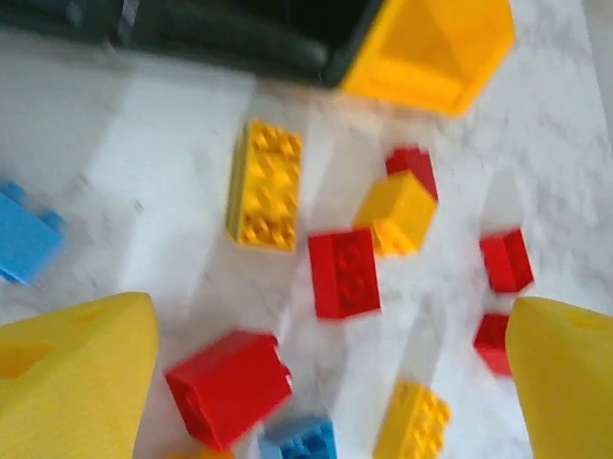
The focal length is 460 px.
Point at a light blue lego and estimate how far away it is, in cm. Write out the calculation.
Pixel: (304, 438)
Edges: (261, 437), (333, 437)
Span in the image = 333 - 261 = 72 px
Real span ≈ 3.5 cm
Depth = focal length · real span / span in the image = 460 · 3.5 / 72 = 22.4 cm
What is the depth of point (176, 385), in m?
0.192
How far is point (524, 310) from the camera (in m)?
0.087
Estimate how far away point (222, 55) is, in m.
0.213
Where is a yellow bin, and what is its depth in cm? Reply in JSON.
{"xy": [440, 36], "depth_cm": 34.5}
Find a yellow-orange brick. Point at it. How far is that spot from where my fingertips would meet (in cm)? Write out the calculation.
Where the fingertips would meet: pixel (332, 319), depth ≈ 9.5 cm
Yellow-orange brick: pixel (397, 210), depth ≈ 27.0 cm
Forward = object depth - fingertip depth = 27.0 - 9.5 = 17.5 cm
Right of the fingertips ≈ 4.0 cm
Down from the fingertips ≈ -1.0 cm
Distance = √(forward² + right² + down²) = √(17.5² + 4.0² + (-1.0)²) = 18.0 cm
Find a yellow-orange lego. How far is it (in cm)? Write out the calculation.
Pixel: (265, 172)
Edges: (260, 247), (268, 124)
Span in the image = √((268 - 260)² + (247 - 124)²) = 123 px
Real span ≈ 6.2 cm
Depth = focal length · real span / span in the image = 460 · 6.2 / 123 = 23.2 cm
